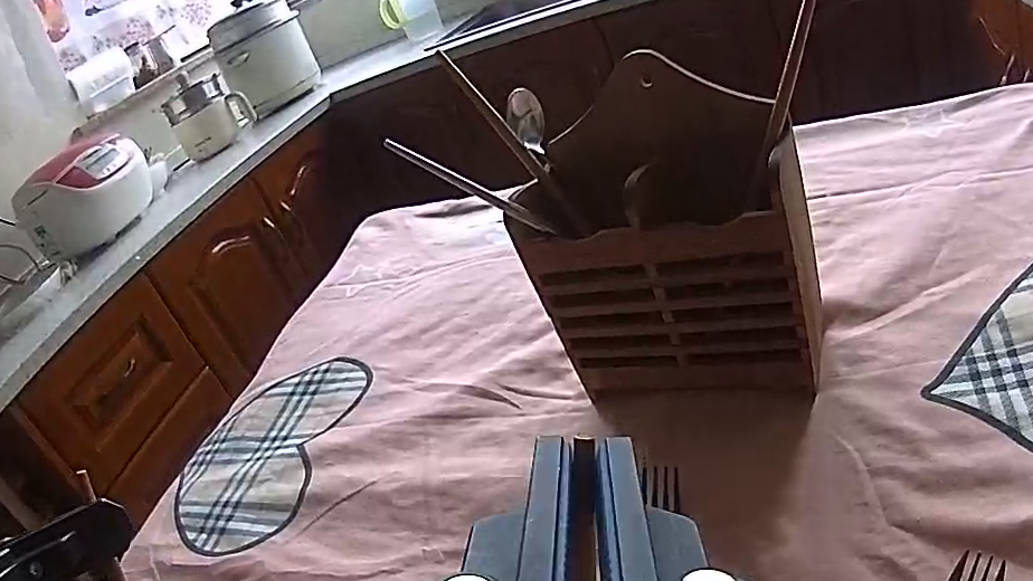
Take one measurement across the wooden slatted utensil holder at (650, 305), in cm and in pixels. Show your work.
True size ≈ 18.5 cm
Opposite edges: (659, 55), (666, 389)
Apparent size = √((666 - 659)² + (389 - 55)²) = 334 px
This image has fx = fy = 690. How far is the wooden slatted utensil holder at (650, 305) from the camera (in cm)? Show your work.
Distance = focal length × true size / apparent size = 690 × 18.5 / 334 = 38.2 cm
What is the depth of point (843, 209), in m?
0.49
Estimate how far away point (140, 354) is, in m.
1.03
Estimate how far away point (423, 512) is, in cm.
37.7
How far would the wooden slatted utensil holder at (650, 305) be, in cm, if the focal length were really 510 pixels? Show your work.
Distance = focal length × true size / apparent size = 510 × 18.5 / 334 = 28.2 cm
